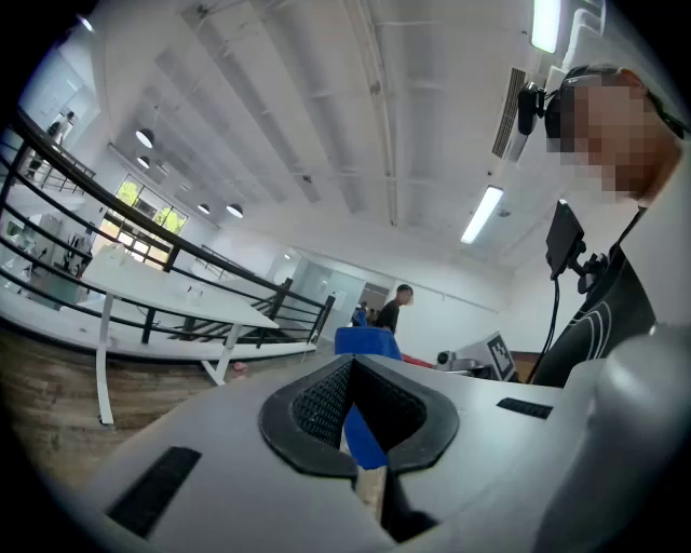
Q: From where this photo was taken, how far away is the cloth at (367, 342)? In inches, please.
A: about 6.6 inches
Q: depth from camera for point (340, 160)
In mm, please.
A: about 3072 millimetres
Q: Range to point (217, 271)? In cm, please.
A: about 511.9 centimetres
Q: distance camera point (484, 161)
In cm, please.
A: about 171.0 centimetres
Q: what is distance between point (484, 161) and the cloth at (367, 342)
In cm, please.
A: about 304.5 centimetres
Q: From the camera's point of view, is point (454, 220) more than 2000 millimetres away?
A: yes
